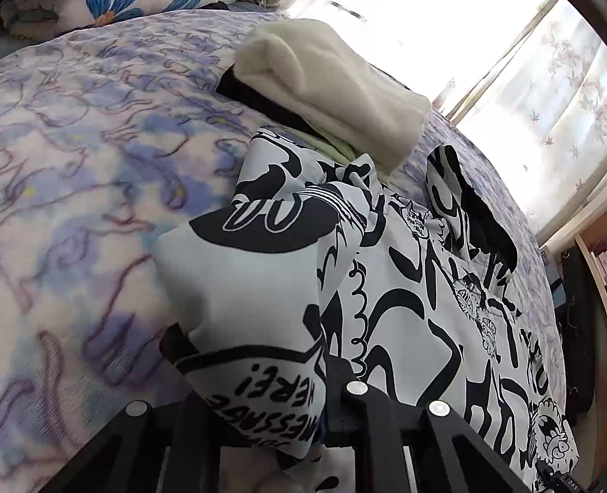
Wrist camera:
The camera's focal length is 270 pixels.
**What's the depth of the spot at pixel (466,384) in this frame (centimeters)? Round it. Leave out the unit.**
17

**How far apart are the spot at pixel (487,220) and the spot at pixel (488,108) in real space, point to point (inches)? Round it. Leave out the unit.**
38

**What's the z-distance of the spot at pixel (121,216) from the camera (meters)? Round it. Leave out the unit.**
0.15

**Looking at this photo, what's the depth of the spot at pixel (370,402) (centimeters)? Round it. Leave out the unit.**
7

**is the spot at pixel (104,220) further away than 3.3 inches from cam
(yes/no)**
yes

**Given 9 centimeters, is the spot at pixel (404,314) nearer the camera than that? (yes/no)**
no

